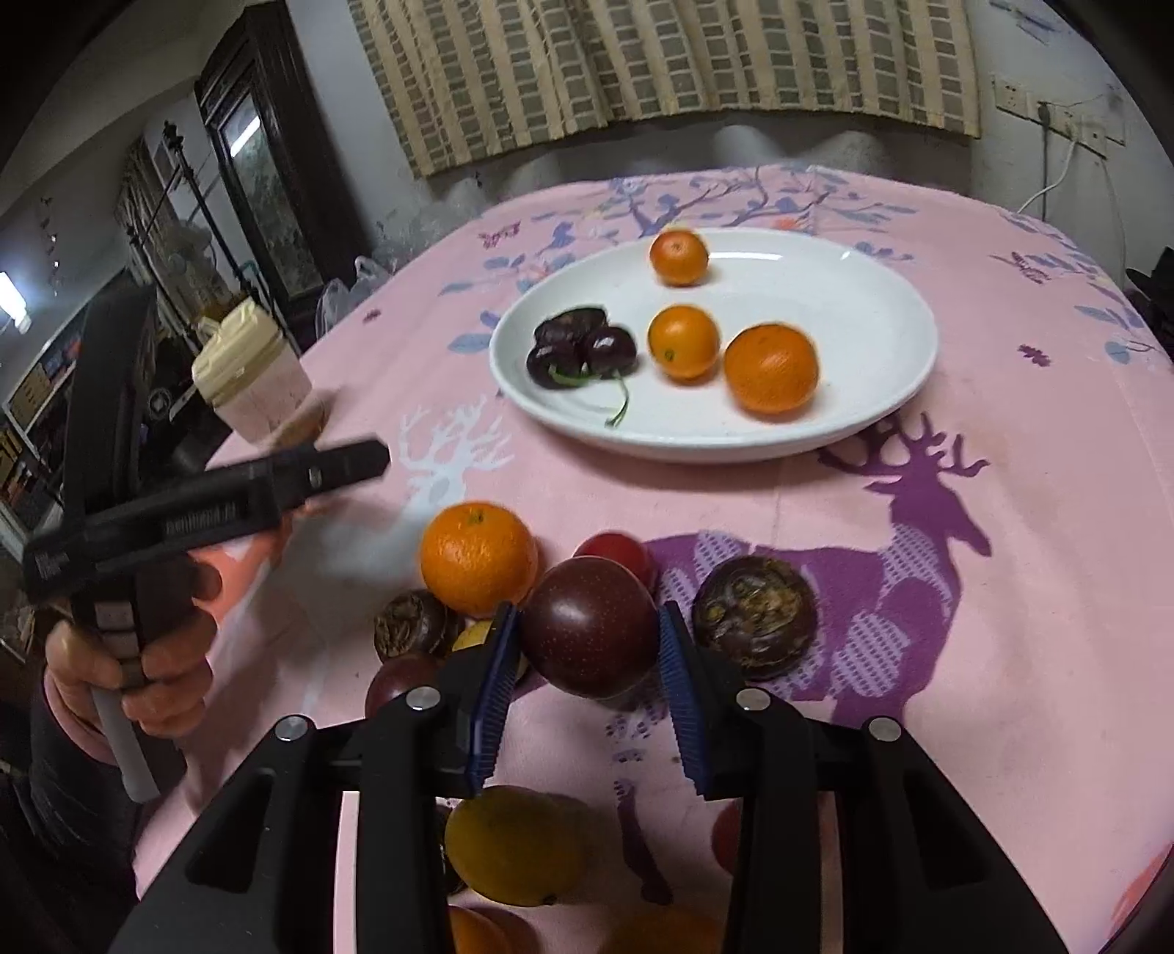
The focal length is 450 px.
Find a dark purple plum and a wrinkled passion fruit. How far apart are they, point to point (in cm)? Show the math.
Dark purple plum: at (591, 624), depth: about 11.0 cm
Wrinkled passion fruit: at (756, 613), depth: about 12.8 cm
Offset across the image: about 5.1 cm
Depth offset = 12.8 - 11.0 = 1.8 cm
Straight-line distance = sqrt(offset across the image^2 + depth offset^2) = sqrt(5.1^2 + 1.8^2) = 5.4 cm
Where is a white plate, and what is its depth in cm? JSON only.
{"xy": [866, 309], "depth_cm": 22.6}
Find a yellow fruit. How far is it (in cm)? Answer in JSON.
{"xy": [514, 845], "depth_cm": 9.0}
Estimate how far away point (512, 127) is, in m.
0.744
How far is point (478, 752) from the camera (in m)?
0.069
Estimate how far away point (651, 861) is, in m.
0.104
